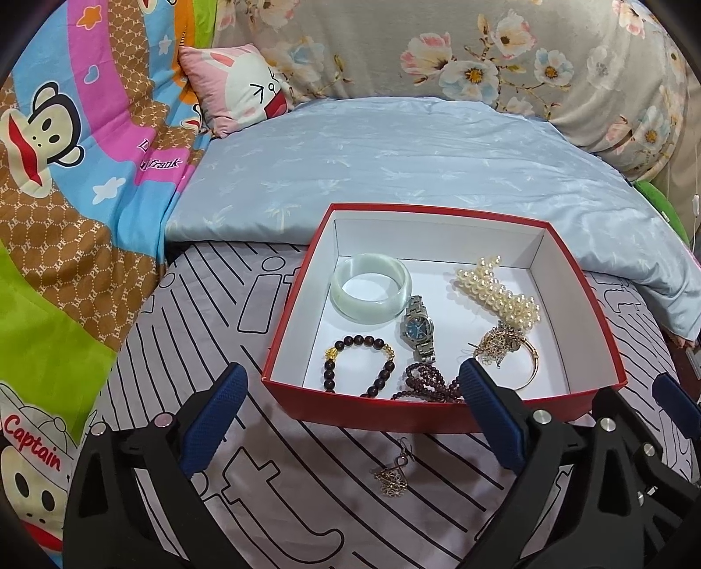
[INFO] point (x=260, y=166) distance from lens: 0.41 metres
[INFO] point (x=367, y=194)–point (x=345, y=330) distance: 0.18 metres
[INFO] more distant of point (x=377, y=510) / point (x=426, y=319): point (x=426, y=319)
